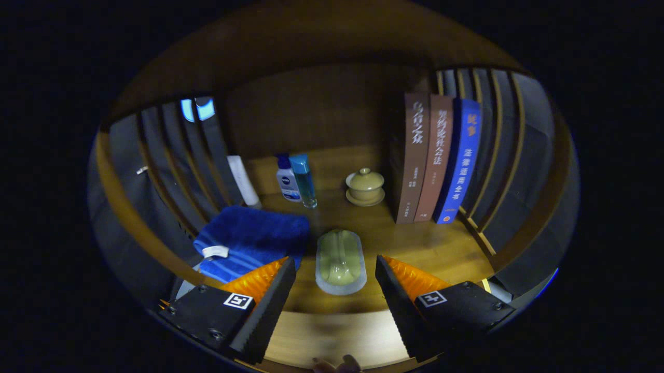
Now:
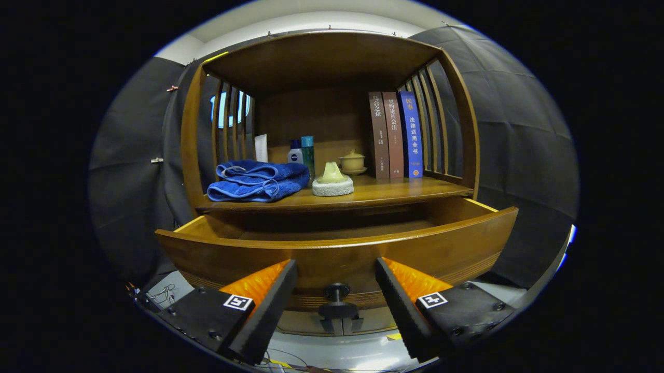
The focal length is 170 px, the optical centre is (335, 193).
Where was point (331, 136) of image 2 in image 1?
[334, 140]
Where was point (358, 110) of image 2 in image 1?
[377, 102]
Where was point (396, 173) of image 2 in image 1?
[422, 217]
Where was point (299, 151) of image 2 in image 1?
[290, 173]
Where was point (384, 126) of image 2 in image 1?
[422, 160]
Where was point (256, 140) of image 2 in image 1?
[229, 161]
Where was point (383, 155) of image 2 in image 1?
[411, 199]
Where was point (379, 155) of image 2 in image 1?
[406, 200]
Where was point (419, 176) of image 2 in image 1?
[450, 222]
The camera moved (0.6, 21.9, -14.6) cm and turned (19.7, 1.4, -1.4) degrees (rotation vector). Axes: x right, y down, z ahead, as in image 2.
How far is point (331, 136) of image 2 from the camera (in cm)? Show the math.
In image 1: (334, 140)
Lens distortion: too large to triangulate
Depth ≈ 54.9 cm
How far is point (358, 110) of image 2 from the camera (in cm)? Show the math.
In image 1: (377, 102)
Lens distortion: too large to triangulate
Depth ≈ 52.3 cm
